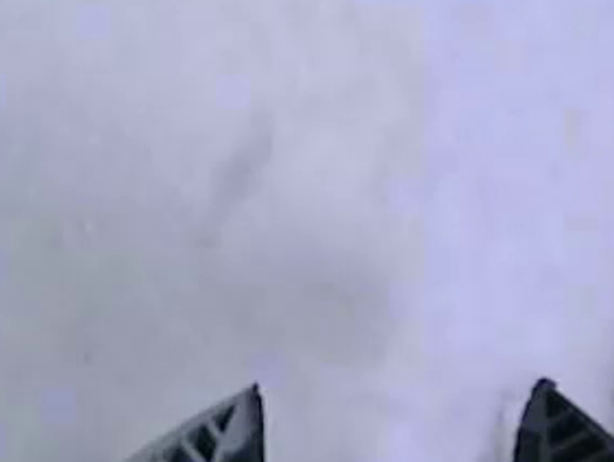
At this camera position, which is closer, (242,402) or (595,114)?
(242,402)

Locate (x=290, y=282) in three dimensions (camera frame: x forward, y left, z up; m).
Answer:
(0.146, 0.002, -0.008)

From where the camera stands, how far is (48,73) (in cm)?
14.7

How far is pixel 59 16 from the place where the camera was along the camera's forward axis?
0.483 feet

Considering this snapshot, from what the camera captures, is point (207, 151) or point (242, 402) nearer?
point (242, 402)

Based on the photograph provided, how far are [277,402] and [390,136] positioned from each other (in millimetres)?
43

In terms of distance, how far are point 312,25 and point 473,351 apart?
0.178 feet

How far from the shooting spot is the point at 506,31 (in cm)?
14.7

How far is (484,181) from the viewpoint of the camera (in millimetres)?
147

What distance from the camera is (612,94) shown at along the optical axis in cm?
14.7

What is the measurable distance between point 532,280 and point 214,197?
0.161 feet

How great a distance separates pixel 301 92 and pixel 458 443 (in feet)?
0.187

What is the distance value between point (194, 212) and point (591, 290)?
2.37 inches

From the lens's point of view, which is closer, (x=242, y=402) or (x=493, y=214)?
(x=242, y=402)

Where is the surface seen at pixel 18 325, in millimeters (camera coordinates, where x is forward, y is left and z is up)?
(146, 43, -14)

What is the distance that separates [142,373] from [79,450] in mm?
14

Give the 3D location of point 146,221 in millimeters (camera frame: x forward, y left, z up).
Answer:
(146, 24, 1)

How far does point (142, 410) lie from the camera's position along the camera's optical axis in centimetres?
14.5

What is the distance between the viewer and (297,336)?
146 millimetres

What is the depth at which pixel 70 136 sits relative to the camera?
0.481ft

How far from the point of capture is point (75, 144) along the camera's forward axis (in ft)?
0.481
